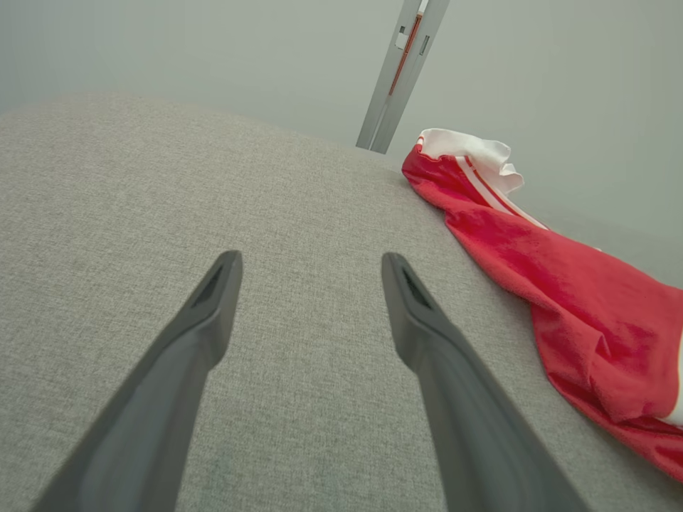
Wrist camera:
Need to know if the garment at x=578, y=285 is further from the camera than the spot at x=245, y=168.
no
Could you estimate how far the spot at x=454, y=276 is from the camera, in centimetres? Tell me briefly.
From where the picture was taken, the spot at x=454, y=276 is about 28.7 centimetres away.
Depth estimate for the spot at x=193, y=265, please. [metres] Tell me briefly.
The z-distance from the camera to the spot at x=193, y=265 is 0.216 metres.
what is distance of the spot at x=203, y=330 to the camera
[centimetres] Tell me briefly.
The spot at x=203, y=330 lies at roughly 7.5 centimetres from the camera.
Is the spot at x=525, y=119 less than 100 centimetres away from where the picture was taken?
yes
